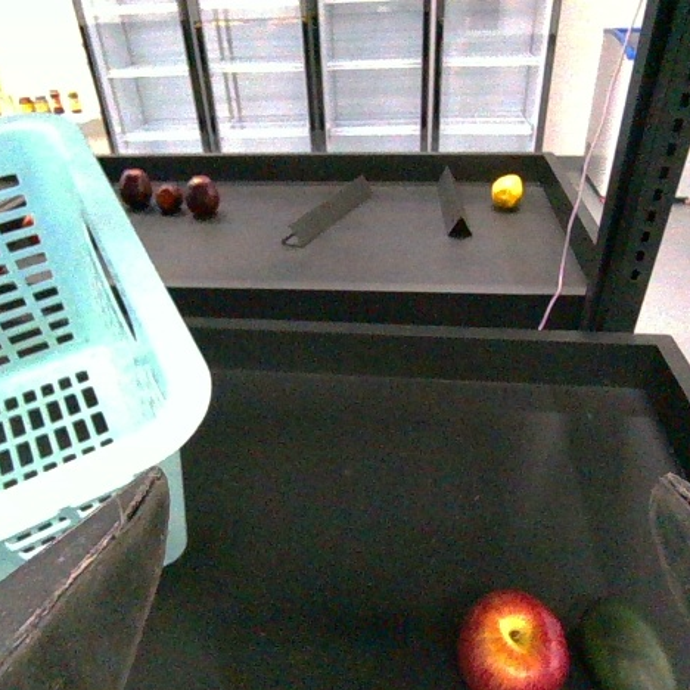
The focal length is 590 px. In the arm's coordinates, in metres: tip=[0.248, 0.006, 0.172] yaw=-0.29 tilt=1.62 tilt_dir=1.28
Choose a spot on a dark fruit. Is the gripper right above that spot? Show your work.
Dark fruit: at (627, 661)
Going straight down, the gripper lands: below the image
Offset right in the image ≈ 0.176 m
Offset up in the image ≈ 0.200 m
Image right, in the arm's axes = (cos(yaw), sin(yaw)) = (cos(-0.29), sin(-0.29)) = (0.958, -0.286)
Image up, in the arm's axes = (-sin(yaw), cos(yaw)) = (0.286, 0.958)
Move = offset right * image right + offset up * image up = 0.176 * (0.958, -0.286) + 0.200 * (0.286, 0.958) = (0.226, 0.141) m
Goal = tip + move = (0.248, 0.006) + (0.226, 0.141) = (0.474, 0.147) m
Distance to move = sqrt(0.226^2 + 0.141^2) = 0.266 m
Lined up (within 0.02 m)? 0.266 >= 0.02, so no
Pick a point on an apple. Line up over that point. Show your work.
Apple: at (512, 649)
Going straight down, the gripper lands: below the image
Offset right in the image ≈ 0.091 m
Offset up in the image ≈ 0.200 m
Image right, in the arm's axes = (cos(yaw), sin(yaw)) = (cos(-0.29), sin(-0.29)) = (0.958, -0.286)
Image up, in the arm's axes = (-sin(yaw), cos(yaw)) = (0.286, 0.958)
Move = offset right * image right + offset up * image up = 0.091 * (0.958, -0.286) + 0.200 * (0.286, 0.958) = (0.144, 0.166) m
Goal = tip + move = (0.248, 0.006) + (0.144, 0.166) = (0.392, 0.172) m
Distance to move = sqrt(0.144^2 + 0.166^2) = 0.220 m
Lined up to begin with (within 0.02 m)? 0.220 >= 0.02, so no
